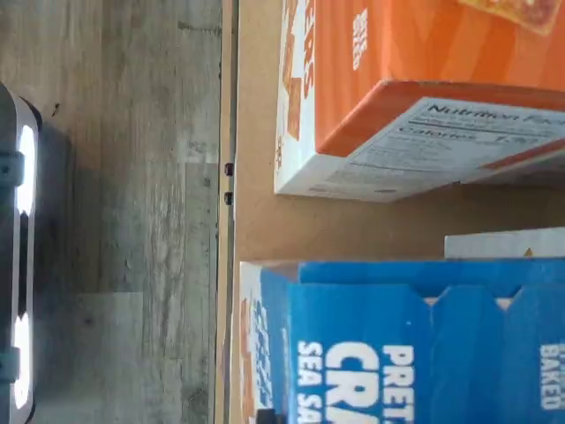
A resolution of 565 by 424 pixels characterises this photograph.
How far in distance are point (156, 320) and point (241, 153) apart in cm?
74.6

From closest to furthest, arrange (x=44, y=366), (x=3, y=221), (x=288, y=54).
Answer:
(x=288, y=54), (x=3, y=221), (x=44, y=366)

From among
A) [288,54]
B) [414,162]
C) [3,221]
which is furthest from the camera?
[3,221]

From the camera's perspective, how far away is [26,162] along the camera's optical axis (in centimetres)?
66.2

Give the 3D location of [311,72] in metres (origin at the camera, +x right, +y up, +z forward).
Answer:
(0.008, 0.056, 0.202)

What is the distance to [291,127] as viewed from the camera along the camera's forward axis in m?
0.251

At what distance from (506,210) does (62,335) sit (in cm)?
86.6

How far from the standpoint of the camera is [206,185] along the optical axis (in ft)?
3.367

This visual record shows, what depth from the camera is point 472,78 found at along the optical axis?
114 mm

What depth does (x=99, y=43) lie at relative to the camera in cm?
101.3

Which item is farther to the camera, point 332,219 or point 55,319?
point 55,319

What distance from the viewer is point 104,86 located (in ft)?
3.313

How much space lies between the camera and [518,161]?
0.621 ft

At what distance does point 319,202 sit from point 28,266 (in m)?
0.553

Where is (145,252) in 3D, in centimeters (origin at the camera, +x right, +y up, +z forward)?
(-27.2, -5.7, 100.2)

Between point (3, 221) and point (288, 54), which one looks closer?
point (288, 54)

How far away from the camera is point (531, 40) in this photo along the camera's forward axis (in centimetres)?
11.7

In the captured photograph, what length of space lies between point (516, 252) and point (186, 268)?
81.7cm

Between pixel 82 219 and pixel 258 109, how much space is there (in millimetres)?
762

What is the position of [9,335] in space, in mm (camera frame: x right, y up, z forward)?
(-341, -138, 651)

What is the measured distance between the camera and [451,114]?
13.4 centimetres

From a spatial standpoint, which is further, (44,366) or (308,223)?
(44,366)

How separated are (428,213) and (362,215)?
4.2cm
